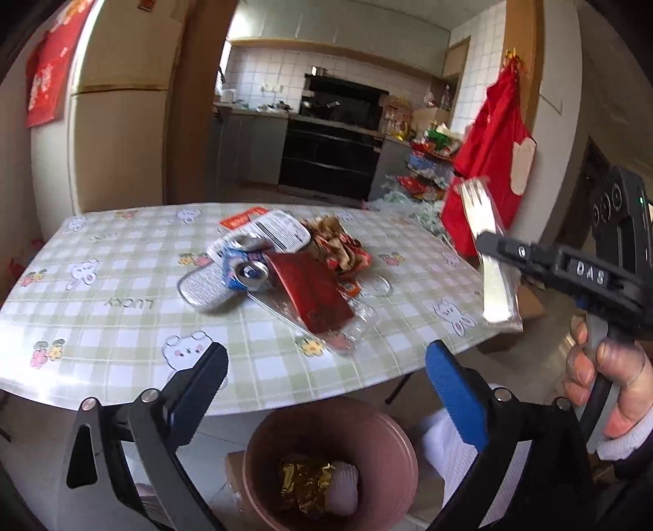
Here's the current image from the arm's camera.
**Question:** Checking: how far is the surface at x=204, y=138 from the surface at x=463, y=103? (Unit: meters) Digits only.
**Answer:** 1.86

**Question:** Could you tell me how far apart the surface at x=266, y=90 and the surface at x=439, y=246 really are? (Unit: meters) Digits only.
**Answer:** 2.67

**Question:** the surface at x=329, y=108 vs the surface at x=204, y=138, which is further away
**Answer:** surface at x=329, y=108

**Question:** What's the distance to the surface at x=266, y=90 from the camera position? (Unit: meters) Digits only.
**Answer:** 2.23

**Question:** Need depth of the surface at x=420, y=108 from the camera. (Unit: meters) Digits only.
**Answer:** 2.25

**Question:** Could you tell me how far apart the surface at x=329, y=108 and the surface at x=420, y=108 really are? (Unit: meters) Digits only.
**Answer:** 1.07

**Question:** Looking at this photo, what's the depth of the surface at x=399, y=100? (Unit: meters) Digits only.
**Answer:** 2.17

